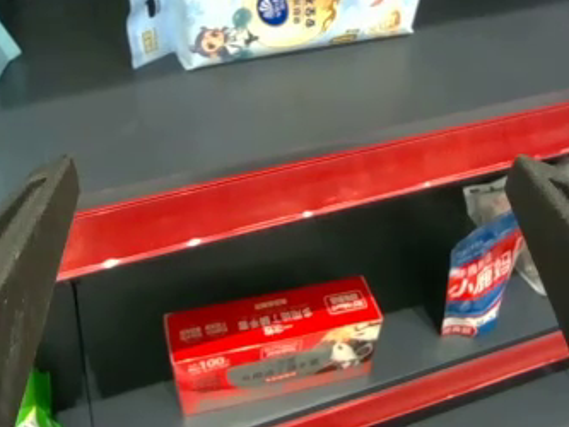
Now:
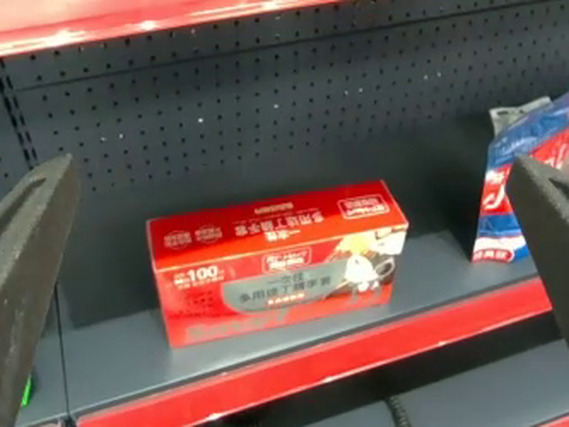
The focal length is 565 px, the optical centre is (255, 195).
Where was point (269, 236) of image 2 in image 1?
[266, 330]
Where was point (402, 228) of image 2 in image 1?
[377, 322]
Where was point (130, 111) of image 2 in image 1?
hidden
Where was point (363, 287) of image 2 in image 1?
[346, 365]
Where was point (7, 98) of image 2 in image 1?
hidden
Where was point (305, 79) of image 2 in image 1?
hidden
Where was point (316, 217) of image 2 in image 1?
[306, 313]
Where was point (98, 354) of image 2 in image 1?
[123, 421]
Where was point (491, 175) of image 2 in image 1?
[454, 271]
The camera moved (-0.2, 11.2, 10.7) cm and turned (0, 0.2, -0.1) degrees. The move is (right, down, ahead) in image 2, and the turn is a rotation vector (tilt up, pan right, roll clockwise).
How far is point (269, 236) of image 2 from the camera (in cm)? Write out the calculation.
In image 1: (266, 330)
Lens distortion: small
Without the rotation = (266, 330) rotated by (0, -0.2, 0.1) degrees = (264, 330)
Parallax in y = 330 - 236 = 94 px
Pixels from centre = 330 - 195 = 135 px
Depth = (focal length * move down - pixels from centre * move ahead) / parallax = (565 * 11.2 - 135 * 10.7) / 94 = (6328 - 1444.5) / 94 = 4883.5 / 94 = 52.0 cm
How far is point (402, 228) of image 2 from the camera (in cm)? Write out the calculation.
In image 1: (377, 322)
Lens distortion: small
Without the rotation = (377, 322) rotated by (0, -0.2, 0.1) degrees = (375, 322)
Parallax in y = 322 - 228 = 94 px
Pixels from centre = 322 - 195 = 127 px
Depth = (focal length * move down - pixels from centre * move ahead) / parallax = (565 * 11.2 - 127 * 10.7) / 94 = (6328 - 1358.9) / 94 = 4969.1 / 94 = 52.9 cm
